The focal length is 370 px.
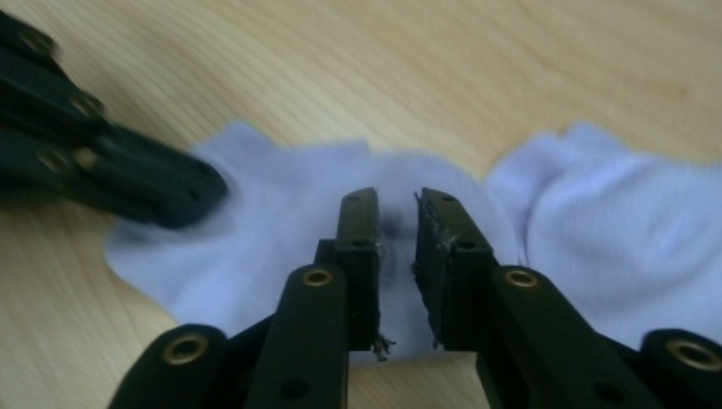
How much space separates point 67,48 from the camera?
0.591 feet

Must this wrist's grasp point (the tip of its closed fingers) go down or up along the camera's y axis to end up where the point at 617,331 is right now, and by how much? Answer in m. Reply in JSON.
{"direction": "down", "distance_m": 0.033}

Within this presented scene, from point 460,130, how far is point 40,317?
6.69 inches

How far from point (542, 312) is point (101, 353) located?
0.132 meters

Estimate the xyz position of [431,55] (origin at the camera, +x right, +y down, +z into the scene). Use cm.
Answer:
(3.5, -7.2, 17.8)

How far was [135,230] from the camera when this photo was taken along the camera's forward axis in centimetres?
13.2

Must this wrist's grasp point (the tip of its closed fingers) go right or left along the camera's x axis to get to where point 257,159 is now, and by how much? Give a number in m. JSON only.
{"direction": "left", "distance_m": 0.049}

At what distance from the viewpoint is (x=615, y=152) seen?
0.149 metres

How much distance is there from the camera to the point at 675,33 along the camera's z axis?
0.186m

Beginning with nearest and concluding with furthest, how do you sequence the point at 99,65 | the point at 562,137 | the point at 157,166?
the point at 157,166 → the point at 562,137 → the point at 99,65

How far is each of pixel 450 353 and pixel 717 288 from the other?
0.090 m

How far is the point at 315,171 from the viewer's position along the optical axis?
0.434 ft

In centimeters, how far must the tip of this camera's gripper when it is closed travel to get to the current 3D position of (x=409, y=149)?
5.3

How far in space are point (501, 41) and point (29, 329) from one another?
22.6 cm

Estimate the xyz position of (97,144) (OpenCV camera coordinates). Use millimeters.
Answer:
(-74, -17, 104)

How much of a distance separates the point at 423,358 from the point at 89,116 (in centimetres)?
12.0

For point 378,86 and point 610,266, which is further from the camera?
point 378,86

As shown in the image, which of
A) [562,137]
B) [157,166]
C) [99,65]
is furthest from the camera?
[99,65]

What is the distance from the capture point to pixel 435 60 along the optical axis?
17.6 cm

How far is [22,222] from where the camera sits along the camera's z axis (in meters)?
0.139

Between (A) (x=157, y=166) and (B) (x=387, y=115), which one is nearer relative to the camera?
(A) (x=157, y=166)

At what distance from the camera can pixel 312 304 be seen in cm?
6.4

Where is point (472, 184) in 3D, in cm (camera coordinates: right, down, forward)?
(4.3, -0.8, 14.1)

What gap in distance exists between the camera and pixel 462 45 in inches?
7.12

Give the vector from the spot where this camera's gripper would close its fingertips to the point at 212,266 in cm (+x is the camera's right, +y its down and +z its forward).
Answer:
(-6.0, 1.3, 1.6)

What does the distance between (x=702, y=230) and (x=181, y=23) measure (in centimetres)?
24.2

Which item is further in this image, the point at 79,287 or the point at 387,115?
the point at 387,115
